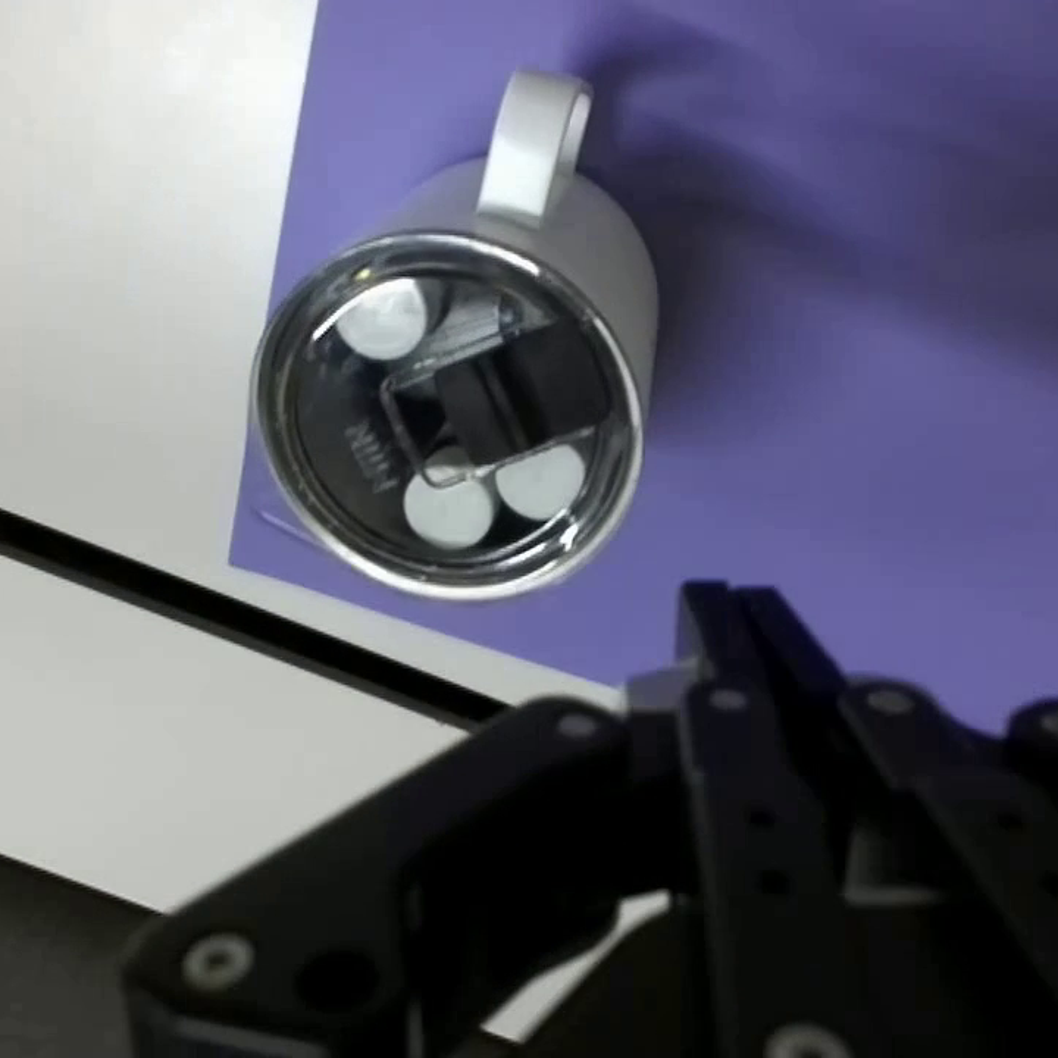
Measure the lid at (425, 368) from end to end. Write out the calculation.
Real size ≈ 8.5 cm
Opposite edges: (363, 244), (533, 585)
Apparent size = √((533 − 363)² + (585 − 244)²) = 381 px
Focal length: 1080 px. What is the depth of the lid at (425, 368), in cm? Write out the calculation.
Depth = focal length × real size ÷ apparent size = 1080 × 8.5 ÷ 381 = 24.1 cm
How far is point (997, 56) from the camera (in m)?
0.274
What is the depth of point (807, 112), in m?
0.285
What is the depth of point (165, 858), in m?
0.454
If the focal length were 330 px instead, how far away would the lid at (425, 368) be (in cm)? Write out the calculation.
Depth = focal length × real size ÷ apparent size = 330 × 8.5 ÷ 381 = 7.4 cm
